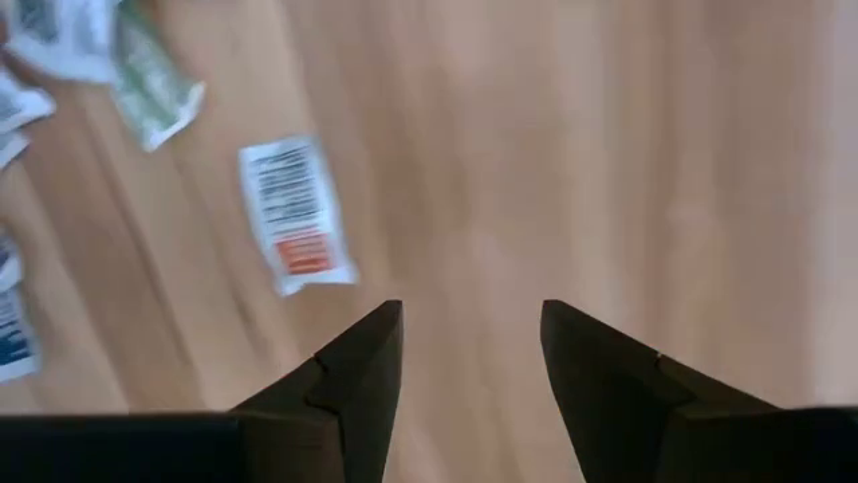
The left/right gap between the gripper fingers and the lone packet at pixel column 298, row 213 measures 64 millimetres left.
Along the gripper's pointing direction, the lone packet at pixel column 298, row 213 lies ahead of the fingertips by 65 millimetres.
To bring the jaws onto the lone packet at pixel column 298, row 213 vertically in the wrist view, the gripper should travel 6 millimetres up.
